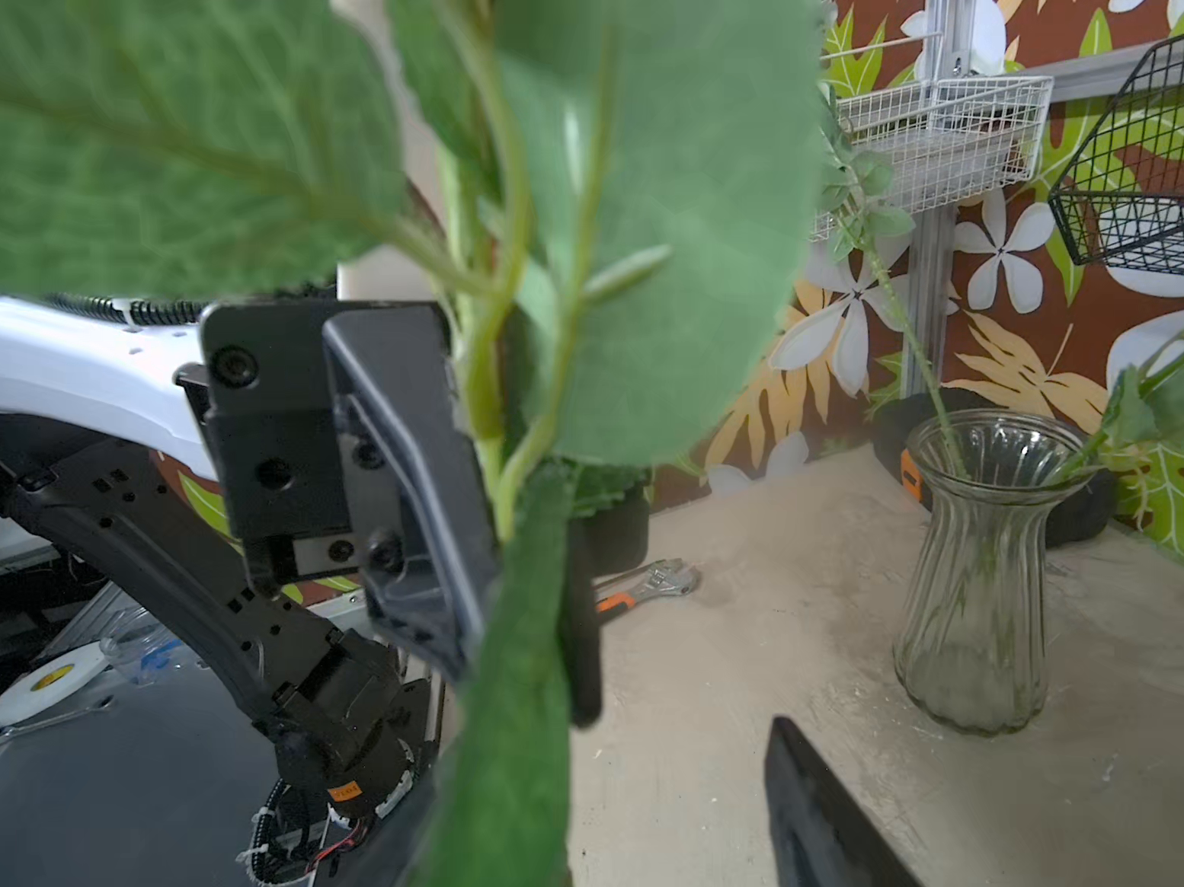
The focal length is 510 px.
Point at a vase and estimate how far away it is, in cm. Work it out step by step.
Location: (969, 645)
Endpoints: (978, 732), (1000, 410)
Size in the image = sqrt((1000 - 978)^2 + (732 - 410)^2) = 323 px
Physical size ≈ 22.4 cm
Depth = focal length * physical size / size in the image = 510 * 22.4 / 323 = 35.4 cm
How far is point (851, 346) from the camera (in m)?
0.743
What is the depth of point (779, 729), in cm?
9.1
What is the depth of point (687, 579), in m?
0.582
